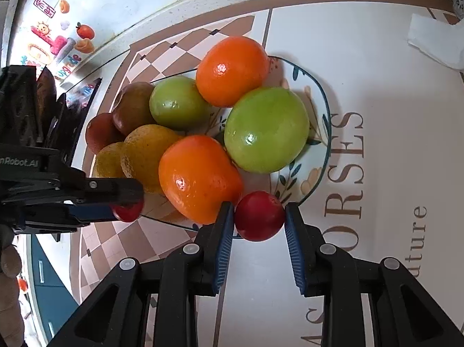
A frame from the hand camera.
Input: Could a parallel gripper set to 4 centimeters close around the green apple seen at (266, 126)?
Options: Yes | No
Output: No
